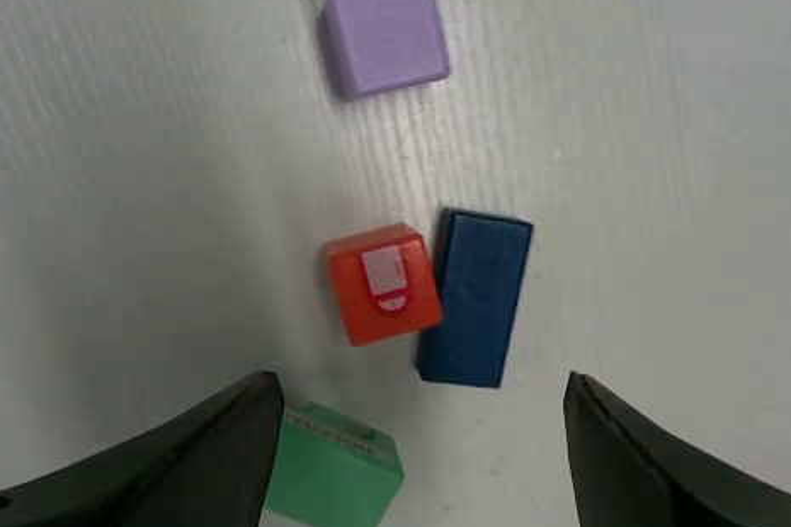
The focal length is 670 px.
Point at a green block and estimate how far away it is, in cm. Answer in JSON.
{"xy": [337, 476], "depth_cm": 21.6}
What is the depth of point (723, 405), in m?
0.277
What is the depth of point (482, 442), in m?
0.258
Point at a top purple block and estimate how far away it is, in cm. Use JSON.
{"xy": [386, 38], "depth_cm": 18.5}
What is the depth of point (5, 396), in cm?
21.6
